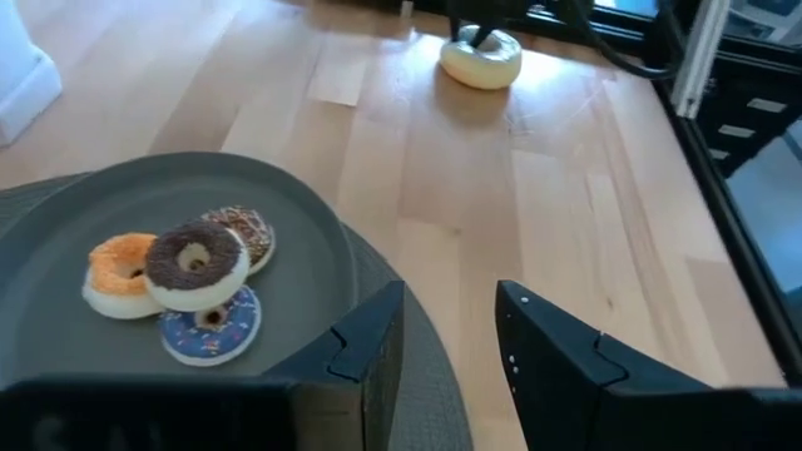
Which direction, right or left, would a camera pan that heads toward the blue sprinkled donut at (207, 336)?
left
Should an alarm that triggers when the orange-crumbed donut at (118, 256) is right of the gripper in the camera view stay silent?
yes
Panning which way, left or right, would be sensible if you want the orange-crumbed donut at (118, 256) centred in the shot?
left
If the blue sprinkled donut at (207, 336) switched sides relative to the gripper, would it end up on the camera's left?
no
